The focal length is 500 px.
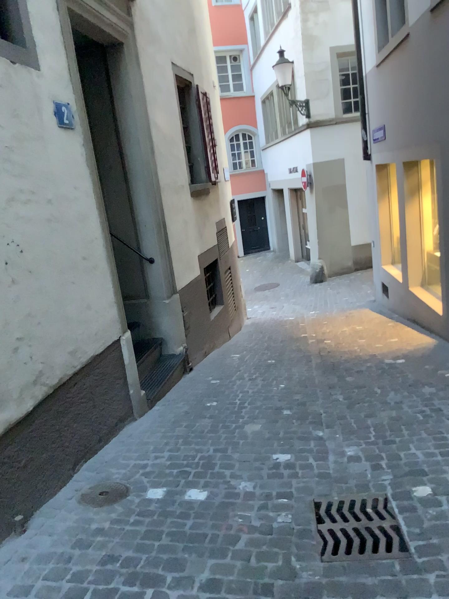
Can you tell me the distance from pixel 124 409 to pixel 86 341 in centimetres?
79

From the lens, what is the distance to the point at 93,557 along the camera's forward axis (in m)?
2.14

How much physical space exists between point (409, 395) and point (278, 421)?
42.1 inches

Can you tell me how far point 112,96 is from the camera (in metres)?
4.55

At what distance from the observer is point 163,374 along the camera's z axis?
15.4ft

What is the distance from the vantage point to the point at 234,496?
2.59 meters

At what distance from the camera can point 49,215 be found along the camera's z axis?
9.55 ft

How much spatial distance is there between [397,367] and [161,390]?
217cm

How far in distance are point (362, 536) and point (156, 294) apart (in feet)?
10.6

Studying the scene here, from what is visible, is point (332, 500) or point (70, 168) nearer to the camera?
point (332, 500)

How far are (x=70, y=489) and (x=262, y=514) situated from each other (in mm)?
1097

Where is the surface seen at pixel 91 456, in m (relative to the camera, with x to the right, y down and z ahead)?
(-0.84, 1.03, 3.14)

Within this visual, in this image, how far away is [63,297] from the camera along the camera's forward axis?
2988 mm

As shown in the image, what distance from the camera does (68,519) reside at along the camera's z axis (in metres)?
2.44

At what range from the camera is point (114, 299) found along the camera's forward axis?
3.68 meters

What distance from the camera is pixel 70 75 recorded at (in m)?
3.29

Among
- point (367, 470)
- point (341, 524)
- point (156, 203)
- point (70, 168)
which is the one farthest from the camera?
point (156, 203)

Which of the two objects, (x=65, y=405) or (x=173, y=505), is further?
(x=65, y=405)

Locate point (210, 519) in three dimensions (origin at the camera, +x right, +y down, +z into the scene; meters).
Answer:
(-0.06, 1.09, 2.39)

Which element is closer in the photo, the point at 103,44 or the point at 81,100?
the point at 81,100

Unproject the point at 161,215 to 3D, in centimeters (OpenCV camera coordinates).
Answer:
(-62, -78, 497)

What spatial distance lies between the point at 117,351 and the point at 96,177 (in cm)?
129

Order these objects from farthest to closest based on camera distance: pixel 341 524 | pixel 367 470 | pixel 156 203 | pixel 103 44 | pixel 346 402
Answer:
1. pixel 156 203
2. pixel 103 44
3. pixel 346 402
4. pixel 367 470
5. pixel 341 524
